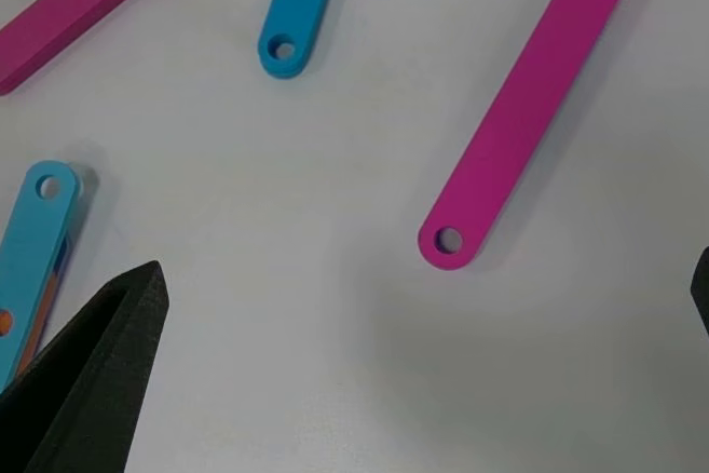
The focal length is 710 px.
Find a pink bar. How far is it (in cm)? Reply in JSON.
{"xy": [513, 127], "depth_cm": 23.0}
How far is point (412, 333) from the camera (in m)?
0.236
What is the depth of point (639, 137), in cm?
23.7
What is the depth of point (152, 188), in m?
0.254
